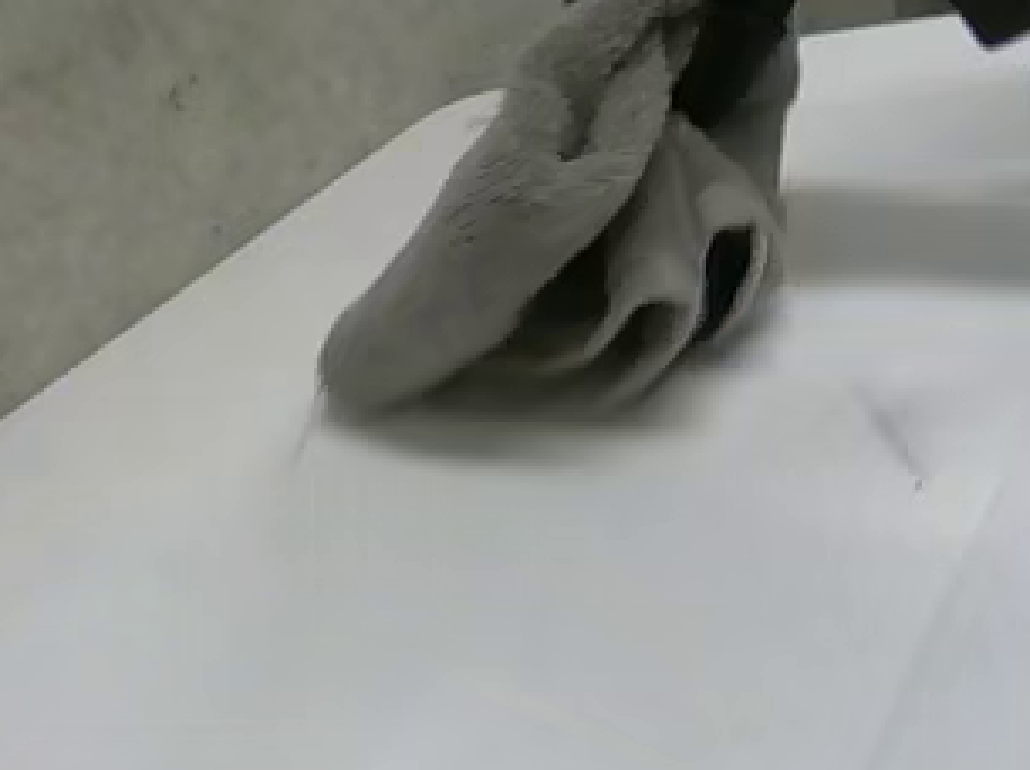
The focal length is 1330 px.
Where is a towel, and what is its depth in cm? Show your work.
Location: (599, 241)
Endpoints: (477, 146), (734, 326)
Size in the image = √((734 − 477)² + (326 − 146)²) = 314 px
True size ≈ 12.1 cm
Depth = focal length × true size / size in the image = 1330 × 12.1 / 314 = 51.3 cm
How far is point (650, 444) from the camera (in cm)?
46.1
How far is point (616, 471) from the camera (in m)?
0.46
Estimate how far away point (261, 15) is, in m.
0.89
